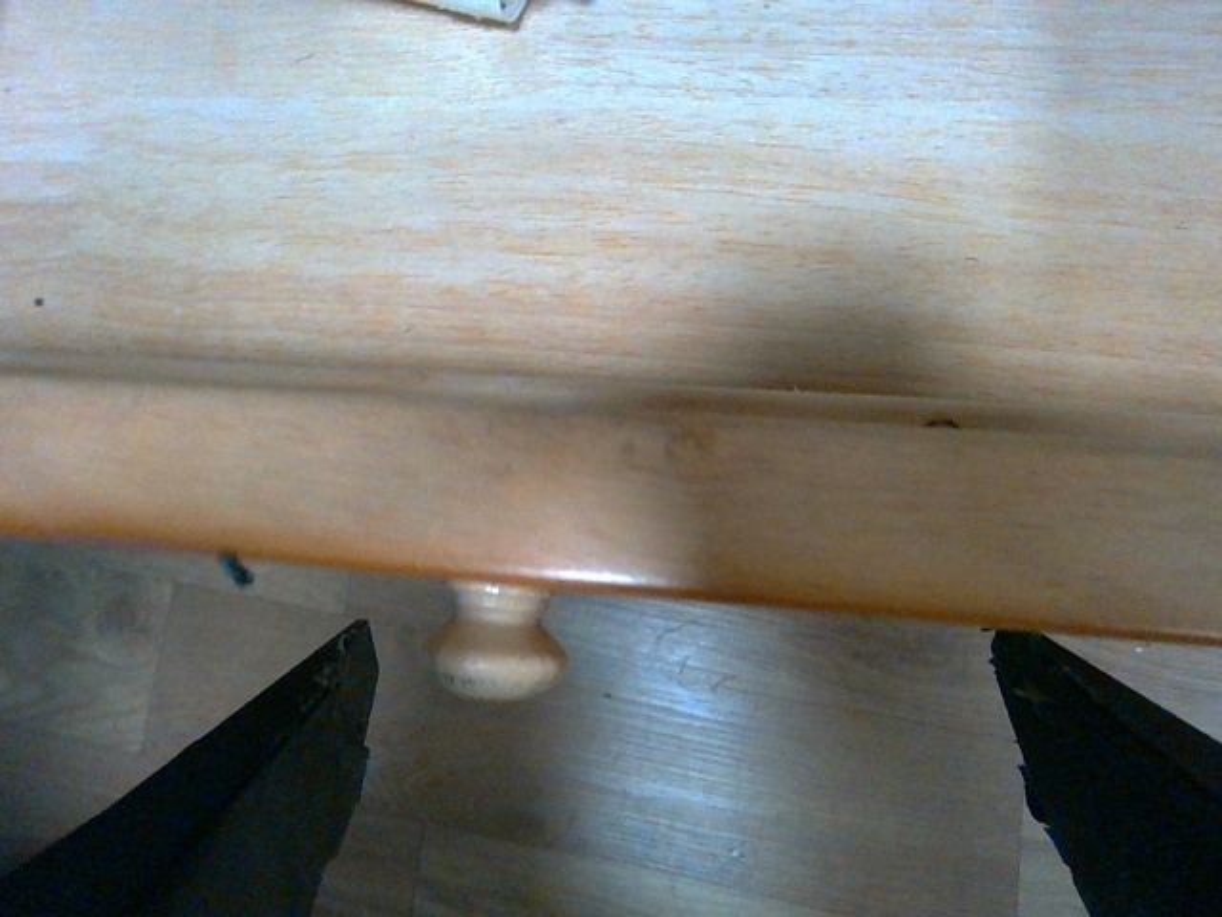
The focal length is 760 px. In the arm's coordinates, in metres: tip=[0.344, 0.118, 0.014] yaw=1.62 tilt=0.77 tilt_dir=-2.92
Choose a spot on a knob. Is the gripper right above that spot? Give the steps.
Knob: pixel (499, 639)
Spot straight below the gripper: (672, 638)
Gap right in the image ≈ -0.026 m
Gap up in the image ≈ 0.000 m
Image right, in the arm's axes = (cos(yaw), sin(yaw)) = (cos(1.62), sin(1.62)) = (-0.049, 0.999)
Image up, in the arm's axes = (-sin(yaw), cos(yaw)) = (-0.999, -0.049)
Move = gap right * image right + gap up * image up = -0.026 * (-0.049, 0.999) + 0.000 * (-0.999, -0.049) = (0.001, -0.026) m
Target = tip + move = (0.344, 0.118) + (0.001, -0.026) = (0.345, 0.092) m
Distance to move = sqrt(0.001^2 + (-0.026)^2) = 0.026 m
Lined up (within 0.02 m)? 0.026 >= 0.02, so no
